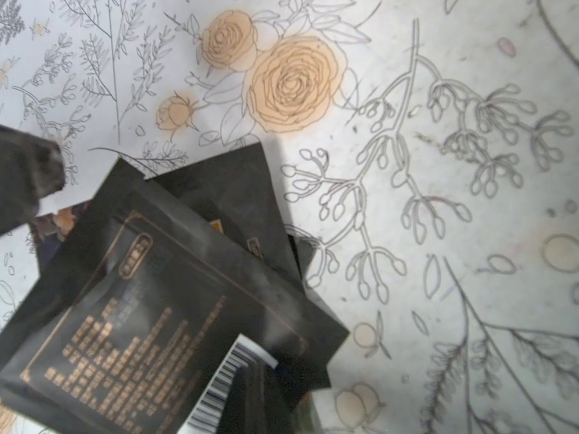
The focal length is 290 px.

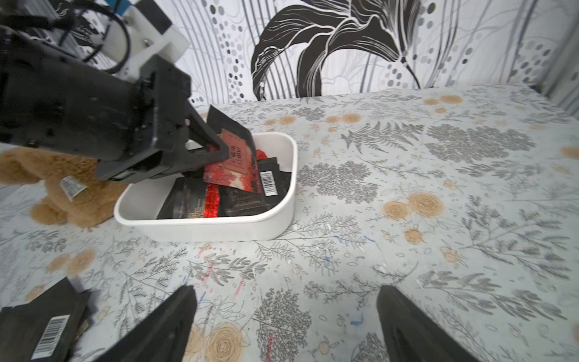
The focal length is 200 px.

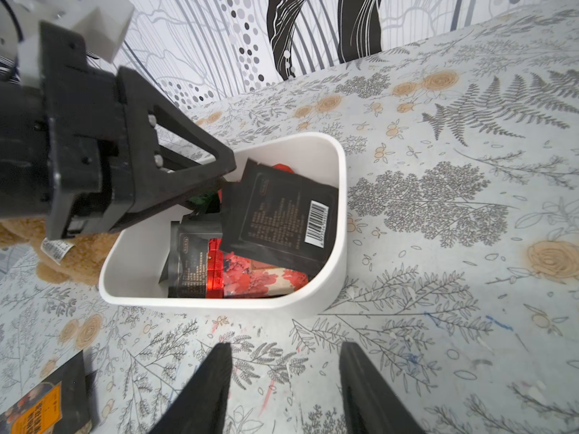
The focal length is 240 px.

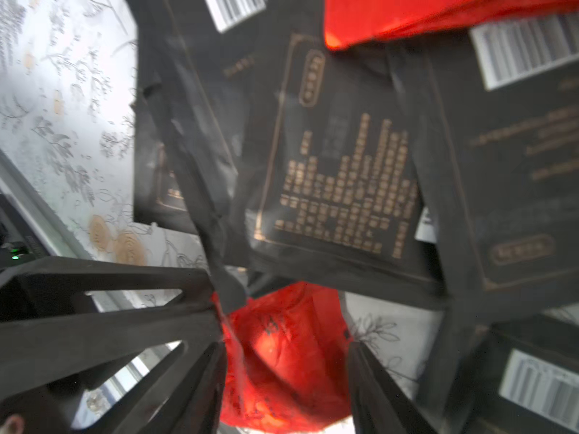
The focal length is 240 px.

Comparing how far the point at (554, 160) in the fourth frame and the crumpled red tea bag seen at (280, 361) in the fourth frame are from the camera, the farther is the crumpled red tea bag seen at (280, 361) in the fourth frame.
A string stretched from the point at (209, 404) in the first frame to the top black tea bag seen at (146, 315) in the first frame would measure 3 cm.
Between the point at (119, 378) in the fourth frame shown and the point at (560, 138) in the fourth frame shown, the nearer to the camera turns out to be the point at (560, 138) in the fourth frame shown.
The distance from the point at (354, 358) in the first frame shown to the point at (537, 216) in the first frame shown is 6 cm.
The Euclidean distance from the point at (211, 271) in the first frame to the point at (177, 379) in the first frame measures 3 cm.
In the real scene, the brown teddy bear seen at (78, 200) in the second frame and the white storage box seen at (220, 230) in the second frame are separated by 23 cm, point to point.
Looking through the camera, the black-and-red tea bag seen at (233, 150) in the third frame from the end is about 25 cm away.
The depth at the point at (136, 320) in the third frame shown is 27 cm.
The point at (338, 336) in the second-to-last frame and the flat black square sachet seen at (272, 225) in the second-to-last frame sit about 9 cm from each other.
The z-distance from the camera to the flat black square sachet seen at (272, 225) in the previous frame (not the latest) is 19 cm.
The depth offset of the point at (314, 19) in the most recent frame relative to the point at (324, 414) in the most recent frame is -4 cm.
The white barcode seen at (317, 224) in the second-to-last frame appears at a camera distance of 20 cm.
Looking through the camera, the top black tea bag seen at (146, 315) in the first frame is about 9 cm away.
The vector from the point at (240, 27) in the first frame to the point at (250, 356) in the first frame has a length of 13 cm.
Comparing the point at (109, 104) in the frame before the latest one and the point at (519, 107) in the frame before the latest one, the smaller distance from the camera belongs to the point at (109, 104) in the frame before the latest one.
